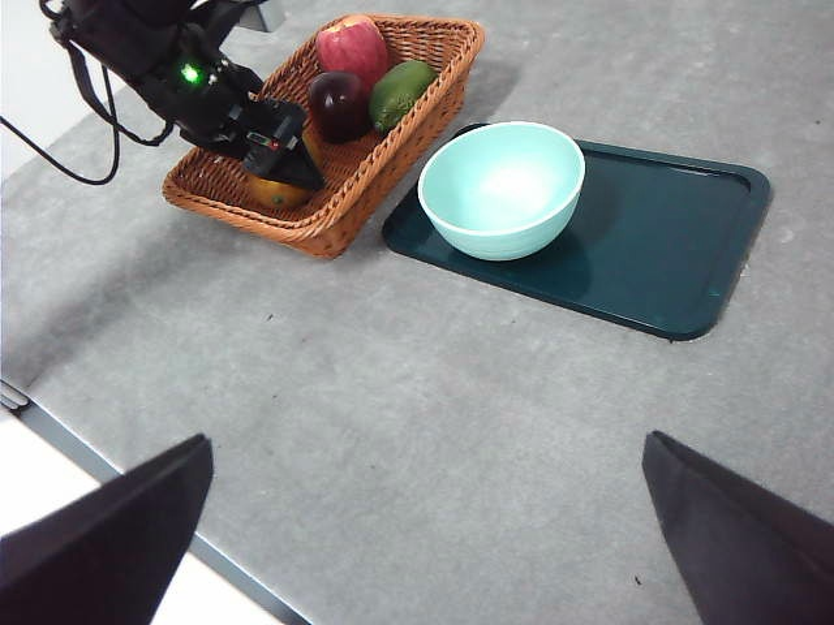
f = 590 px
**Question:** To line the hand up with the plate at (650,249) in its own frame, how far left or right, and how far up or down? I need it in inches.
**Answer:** The gripper should go 6.2 in to the right and 1.5 in down.

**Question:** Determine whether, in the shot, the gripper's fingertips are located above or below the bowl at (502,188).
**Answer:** In the shot, the gripper's fingertips are below the bowl at (502,188).

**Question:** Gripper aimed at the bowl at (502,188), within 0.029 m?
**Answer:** No.

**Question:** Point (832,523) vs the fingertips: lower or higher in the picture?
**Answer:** In the picture, point (832,523) appears lower than the fingertips.

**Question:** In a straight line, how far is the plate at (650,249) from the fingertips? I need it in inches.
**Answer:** Estimated at 13.5 in.

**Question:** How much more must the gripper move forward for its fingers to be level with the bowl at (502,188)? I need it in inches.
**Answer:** 14.6 in.

